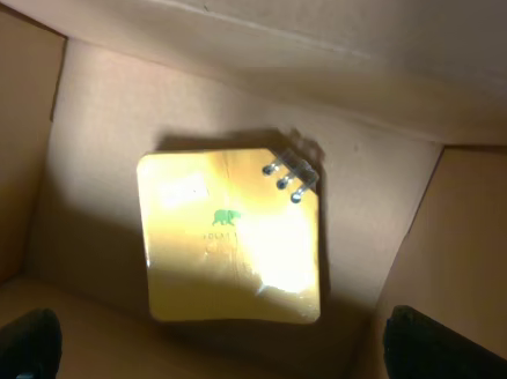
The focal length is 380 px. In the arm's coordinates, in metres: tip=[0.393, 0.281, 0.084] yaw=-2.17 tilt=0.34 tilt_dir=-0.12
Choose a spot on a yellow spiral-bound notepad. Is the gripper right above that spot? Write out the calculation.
Yellow spiral-bound notepad: pixel (228, 225)
Going straight down, the gripper lands at: (246, 254)
Offset right in the image ≈ -0.008 m
Offset up in the image ≈ 0.012 m
Image right, in the arm's axes = (cos(yaw), sin(yaw)) = (cos(-2.17), sin(-2.17)) = (-0.564, -0.826)
Image up, in the arm's axes = (-sin(yaw), cos(yaw)) = (0.826, -0.564)
Move = offset right × image right + offset up × image up = -0.008 × (-0.564, -0.826) + 0.012 × (0.826, -0.564) = (0.014, 0.000) m
New position = tip + move = (0.393, 0.281) + (0.014, 0.000) = (0.407, 0.281) m
Distance to move = √(0.014² + 0.000²) = 0.014 m
Lined up (within 0.02 m)? 0.014 < 0.02, so yes
